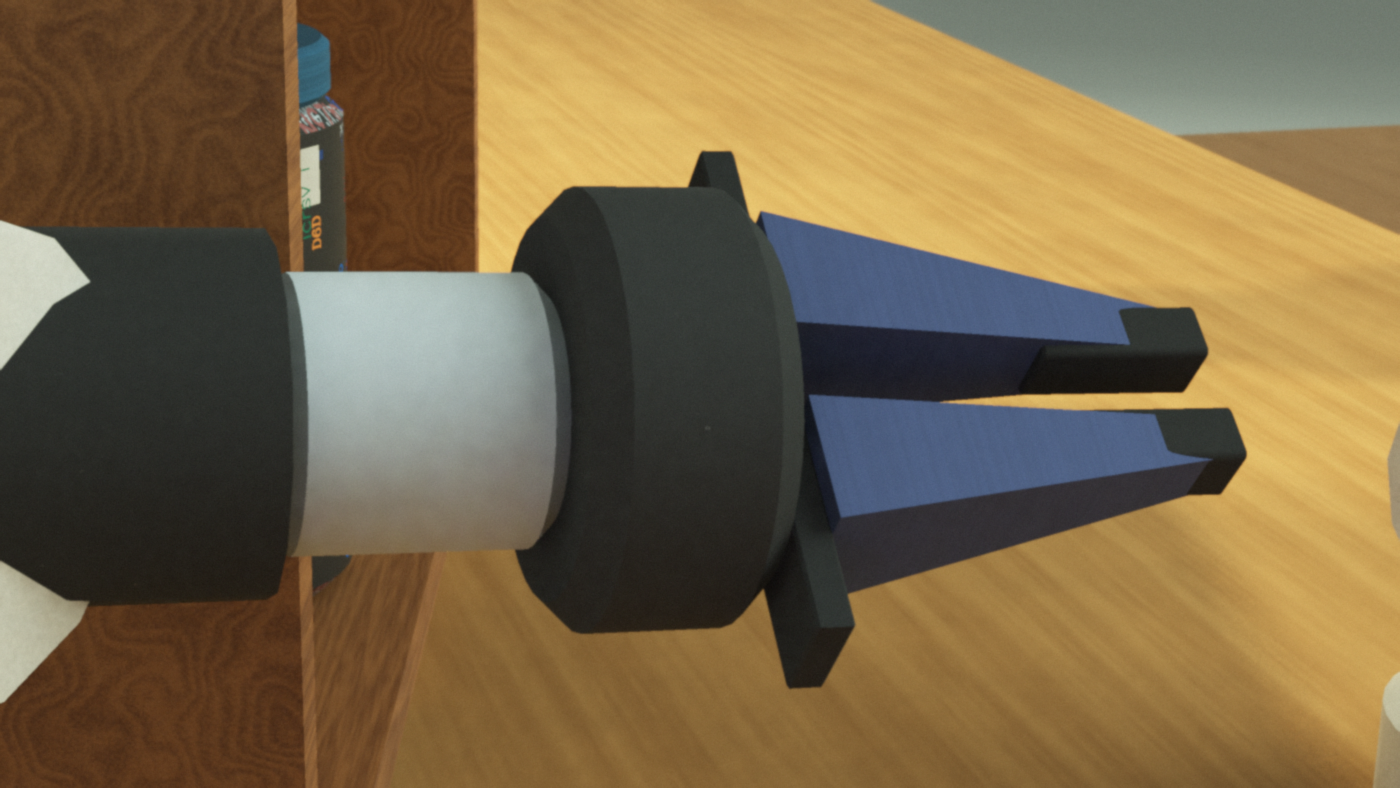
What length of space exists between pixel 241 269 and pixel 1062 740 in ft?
1.106

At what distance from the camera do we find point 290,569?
44.7 cm

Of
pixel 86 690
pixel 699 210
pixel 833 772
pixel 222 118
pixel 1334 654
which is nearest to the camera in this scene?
pixel 699 210

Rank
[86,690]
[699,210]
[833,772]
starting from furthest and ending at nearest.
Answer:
1. [833,772]
2. [86,690]
3. [699,210]

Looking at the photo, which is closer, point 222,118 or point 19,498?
point 19,498

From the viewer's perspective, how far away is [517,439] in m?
0.364

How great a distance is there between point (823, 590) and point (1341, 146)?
18.005 feet

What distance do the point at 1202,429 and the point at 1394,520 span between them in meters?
0.177

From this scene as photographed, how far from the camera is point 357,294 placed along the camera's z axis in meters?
0.366

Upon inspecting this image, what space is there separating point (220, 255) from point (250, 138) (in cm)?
7.1

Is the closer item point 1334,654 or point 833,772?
point 833,772

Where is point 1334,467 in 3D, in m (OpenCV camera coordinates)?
(0.208, 0.024, 0.840)

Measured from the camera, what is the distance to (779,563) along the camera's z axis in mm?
379

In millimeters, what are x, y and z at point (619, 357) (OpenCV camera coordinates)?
(-11, -5, 357)

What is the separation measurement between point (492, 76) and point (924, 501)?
3.661 feet

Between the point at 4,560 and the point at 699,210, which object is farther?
the point at 699,210

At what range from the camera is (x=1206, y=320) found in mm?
1006

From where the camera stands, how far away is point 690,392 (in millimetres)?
358

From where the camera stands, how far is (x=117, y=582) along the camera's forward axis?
354mm

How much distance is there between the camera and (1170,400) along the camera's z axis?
0.906 metres

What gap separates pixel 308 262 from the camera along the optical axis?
64.2cm

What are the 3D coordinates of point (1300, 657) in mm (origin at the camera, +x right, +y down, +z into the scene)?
(162, 71, 690)

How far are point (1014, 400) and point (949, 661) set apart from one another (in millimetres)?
235
